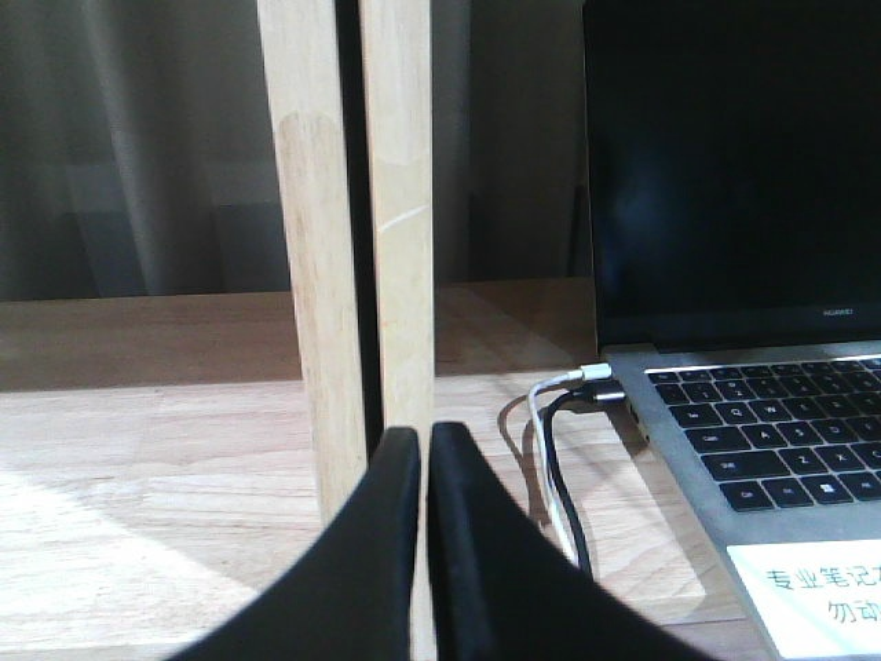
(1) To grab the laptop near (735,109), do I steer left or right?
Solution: right
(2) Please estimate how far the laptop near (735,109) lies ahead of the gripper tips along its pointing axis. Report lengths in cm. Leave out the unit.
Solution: 32.4
